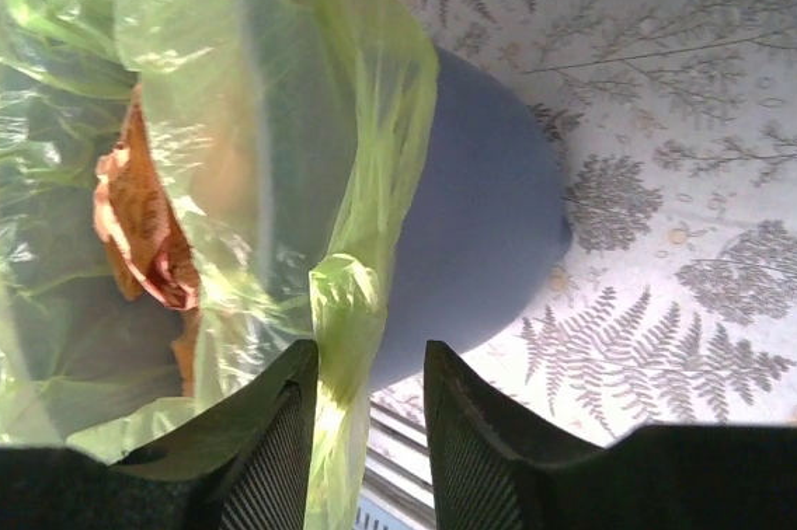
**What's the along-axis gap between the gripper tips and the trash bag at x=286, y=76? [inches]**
1.8 inches

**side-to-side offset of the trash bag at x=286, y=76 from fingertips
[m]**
Left: 0.020 meters

